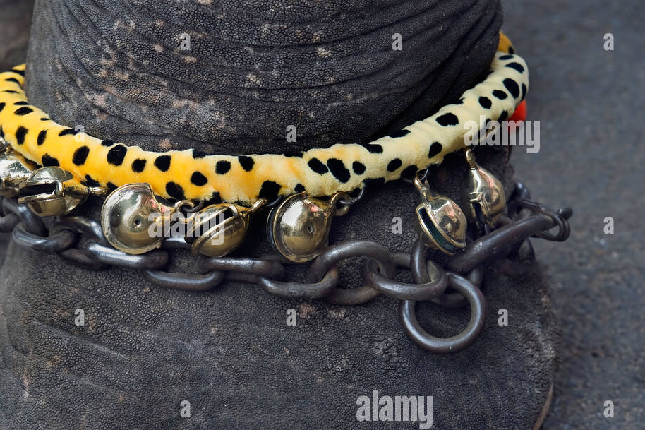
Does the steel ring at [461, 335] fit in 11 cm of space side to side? Yes.
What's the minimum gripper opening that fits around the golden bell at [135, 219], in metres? 0.042 m.
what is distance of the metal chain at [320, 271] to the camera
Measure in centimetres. 96.5 cm.
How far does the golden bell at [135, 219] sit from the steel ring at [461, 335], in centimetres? 20.9 cm.
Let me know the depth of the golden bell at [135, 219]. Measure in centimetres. 94.7 cm.
